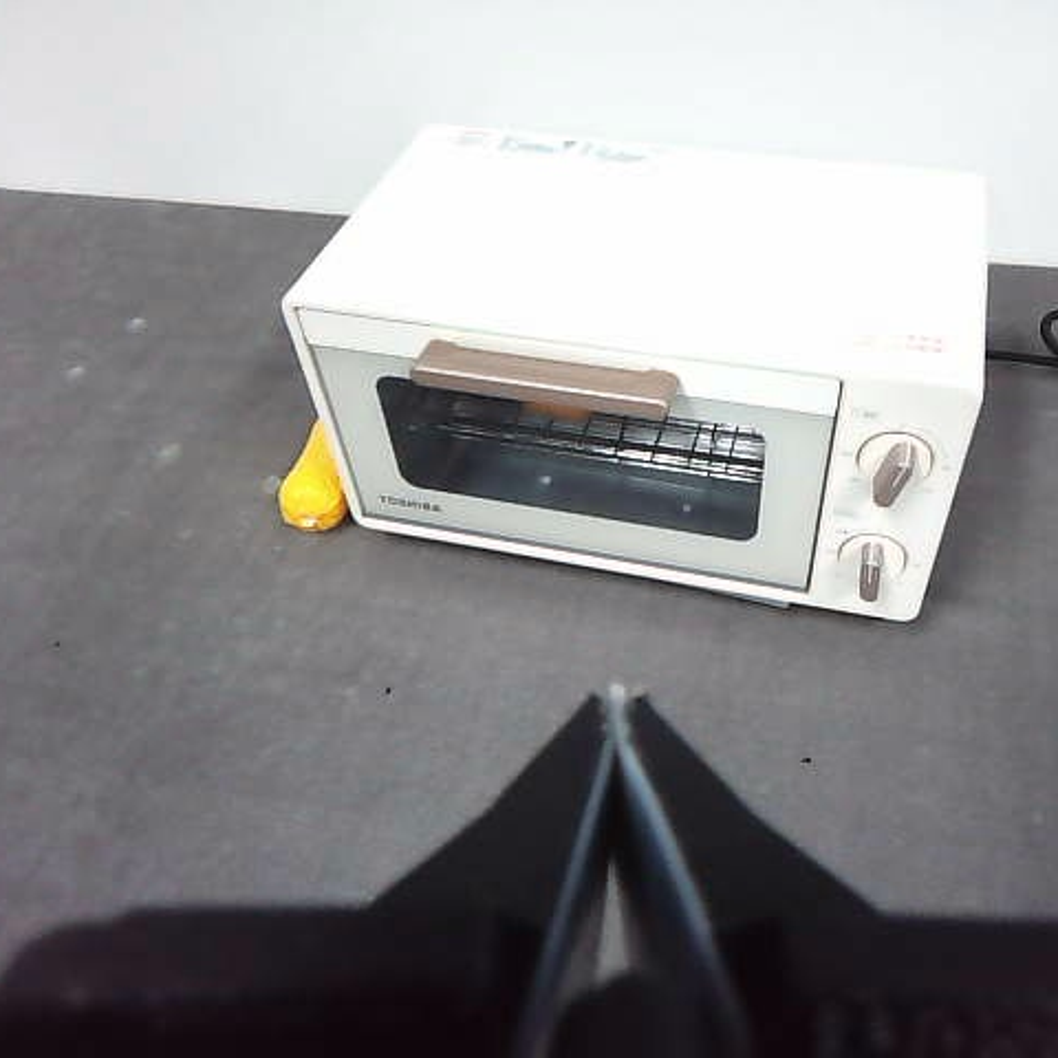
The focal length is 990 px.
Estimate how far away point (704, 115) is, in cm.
82.9
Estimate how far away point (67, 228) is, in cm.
95.5
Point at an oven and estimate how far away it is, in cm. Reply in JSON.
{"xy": [673, 243], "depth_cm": 54.6}
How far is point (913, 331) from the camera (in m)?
0.486
